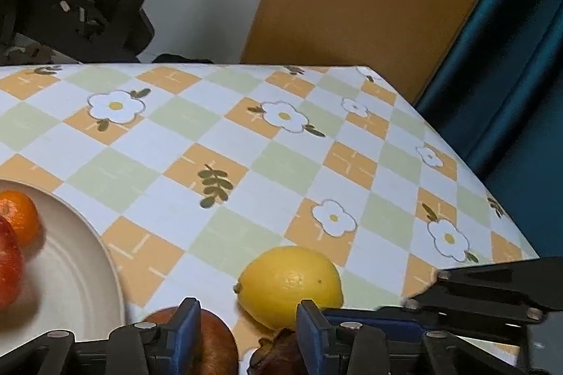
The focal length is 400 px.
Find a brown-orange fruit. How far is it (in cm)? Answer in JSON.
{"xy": [209, 373], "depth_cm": 16.7}
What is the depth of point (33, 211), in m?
0.22
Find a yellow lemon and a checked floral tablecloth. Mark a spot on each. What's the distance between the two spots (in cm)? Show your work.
Yellow lemon: pixel (289, 286), depth ≈ 21.9 cm
Checked floral tablecloth: pixel (169, 152), depth ≈ 33.4 cm
Difference in the image plane ≈ 13.0 cm
Depth difference = 33.4 - 21.9 = 11.5 cm
Distance = √(difference in the image plane² + depth difference²) = √(13.0² + 11.5²) = 17.4 cm
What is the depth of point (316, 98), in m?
0.47
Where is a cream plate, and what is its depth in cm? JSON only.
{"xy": [79, 279], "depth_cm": 22.6}
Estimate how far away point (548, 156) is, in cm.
42.5
